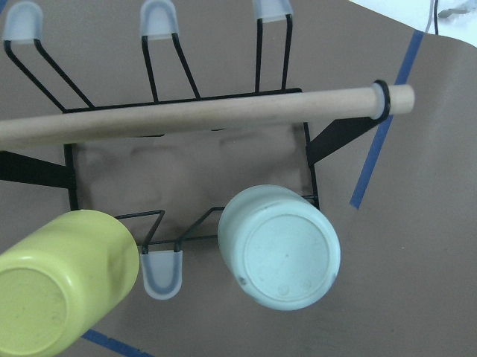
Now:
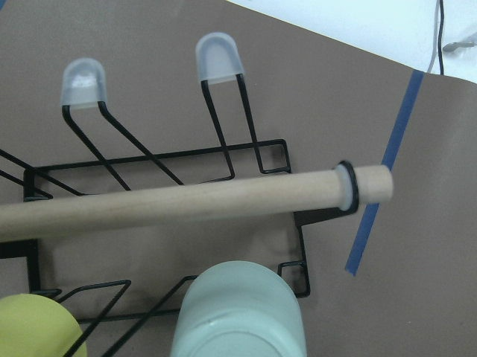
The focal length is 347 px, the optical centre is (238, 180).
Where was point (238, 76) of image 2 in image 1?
[287, 16]
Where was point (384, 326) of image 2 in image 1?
[381, 251]
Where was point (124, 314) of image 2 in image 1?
[159, 241]
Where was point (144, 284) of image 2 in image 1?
[175, 215]
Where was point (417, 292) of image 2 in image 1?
[409, 223]
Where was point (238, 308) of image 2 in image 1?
[287, 200]
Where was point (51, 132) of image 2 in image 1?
[84, 78]
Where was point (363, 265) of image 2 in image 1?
[365, 200]
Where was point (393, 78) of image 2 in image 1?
[397, 37]
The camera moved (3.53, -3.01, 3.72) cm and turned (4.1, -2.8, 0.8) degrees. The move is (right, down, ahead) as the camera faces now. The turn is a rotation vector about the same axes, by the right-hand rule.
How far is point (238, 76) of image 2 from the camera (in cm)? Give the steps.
Same point in image 1: (287, 16)
Lens distortion: small
Without the rotation = (287, 16) rotated by (-4.1, 2.8, -0.8) degrees = (301, 44)
Disparity in x = 301 - 238 = 63 px
Pixels from centre = 301 - 238 = 63 px
Depth = (focal length * move right - pixels from centre * move ahead) / disparity = (347 * 3.53 - 63 * 3.72) / 63 = (1224.91 - 234.36) / 63 = 990.55 / 63 = 15.7 cm
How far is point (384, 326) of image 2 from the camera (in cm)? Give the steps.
Same point in image 1: (381, 251)
Lens distortion: small
Without the rotation = (381, 251) rotated by (-4.1, 2.8, -0.8) degrees = (405, 277)
Disparity in y = 277 - 326 = -49 px
Pixels from centre = 277 - 180 = 97 px
Depth = (focal length * move down - pixels from centre * move ahead) / disparity = (347 * (-3.01) - 97 * 3.72) / (-49) = (-1044.47 - 360.84) / (-49) = -1405.31 / (-49) = 28.7 cm
